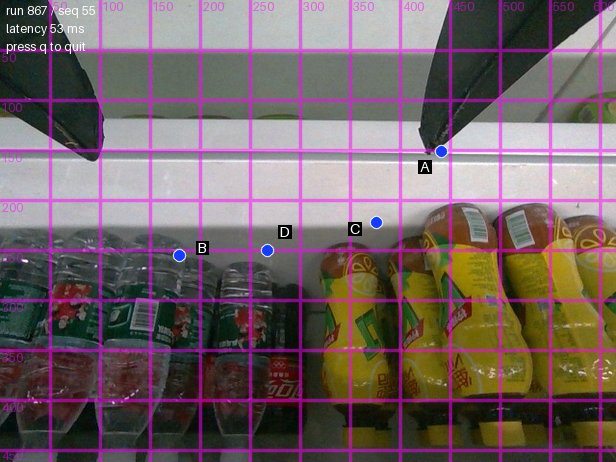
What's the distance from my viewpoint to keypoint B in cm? 43.3 cm
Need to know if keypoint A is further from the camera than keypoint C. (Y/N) N
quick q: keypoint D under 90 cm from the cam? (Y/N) Y
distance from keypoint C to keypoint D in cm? 13.7 cm
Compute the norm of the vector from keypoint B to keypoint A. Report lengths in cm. 29.3 cm
